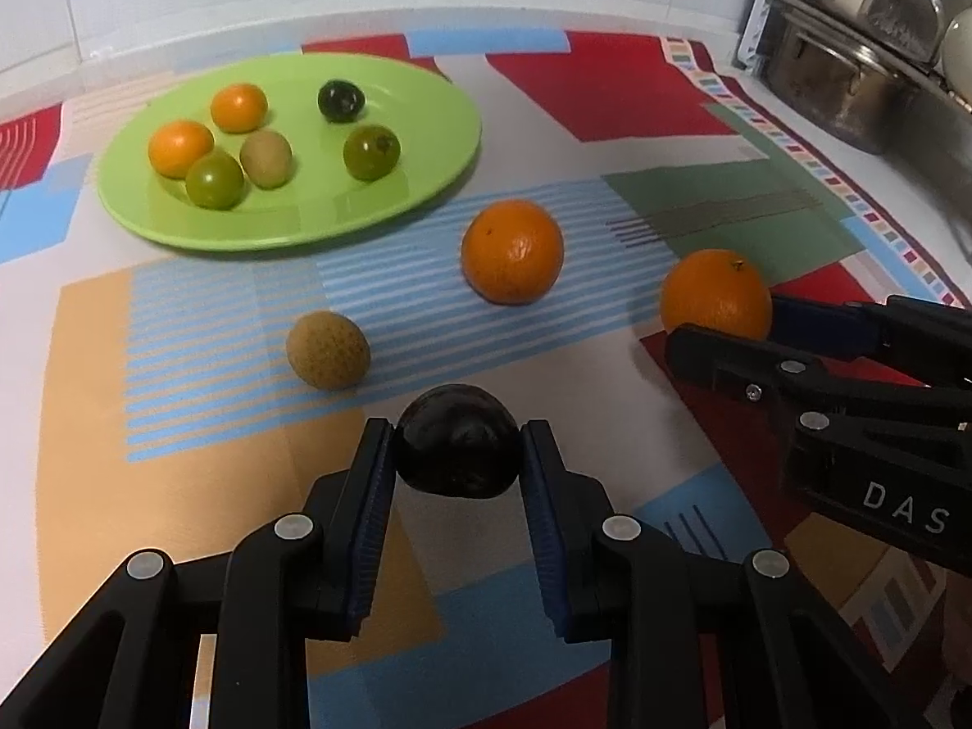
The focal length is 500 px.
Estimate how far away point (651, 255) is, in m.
0.234
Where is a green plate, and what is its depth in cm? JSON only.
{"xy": [432, 118], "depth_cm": 28.1}
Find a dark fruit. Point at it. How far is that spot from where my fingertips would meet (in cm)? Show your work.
Where the fingertips would meet: pixel (456, 437), depth ≈ 13.1 cm
Dark fruit: pixel (455, 443), depth ≈ 10.4 cm
Forward = object depth − fingertip depth = 10.4 − 13.1 = -2.7 cm
Right of the fingertips ≈ 0.0 cm
Down from the fingertips ≈ -0.6 cm
Total distance = √(forward² + right² + down²) = √((-2.7)² + 0.0² + (-0.6)²) = 2.8 cm
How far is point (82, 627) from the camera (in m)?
0.045
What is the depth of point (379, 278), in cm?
20.6
